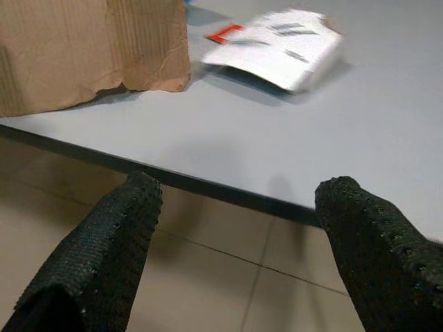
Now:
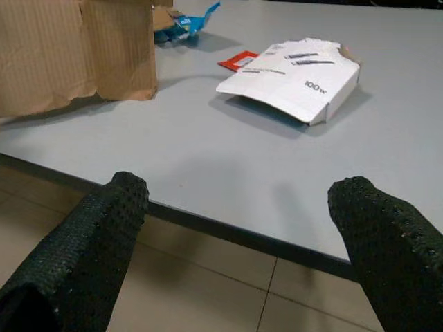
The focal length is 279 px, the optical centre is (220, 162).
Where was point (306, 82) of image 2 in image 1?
[291, 53]
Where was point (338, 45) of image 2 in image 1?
[322, 16]
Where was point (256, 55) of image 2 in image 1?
[243, 28]
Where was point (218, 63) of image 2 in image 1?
[207, 37]
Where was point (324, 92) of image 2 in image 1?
[308, 62]
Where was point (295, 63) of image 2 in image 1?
[280, 34]
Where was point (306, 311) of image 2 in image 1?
[297, 282]
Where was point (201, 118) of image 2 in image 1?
[190, 89]
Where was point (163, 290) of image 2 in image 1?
[159, 265]
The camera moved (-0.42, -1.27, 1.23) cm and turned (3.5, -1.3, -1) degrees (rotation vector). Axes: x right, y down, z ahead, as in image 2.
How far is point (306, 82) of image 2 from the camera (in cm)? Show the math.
Match in image 1: (291, 53)
Lens distortion: small
Without the rotation = (291, 53) rotated by (-3.5, 1.3, 1) degrees = (298, 73)
Shift in y = 73 − 82 = -9 px, too small to triangulate
Depth by eye ≈ 24.5 cm
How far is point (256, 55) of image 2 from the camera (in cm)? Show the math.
Match in image 1: (243, 28)
Lens distortion: small
Without the rotation = (243, 28) rotated by (-3.5, 1.3, 1) degrees = (251, 49)
Shift in y = 49 − 55 = -6 px, too small to triangulate
Depth by eye ≈ 36.1 cm
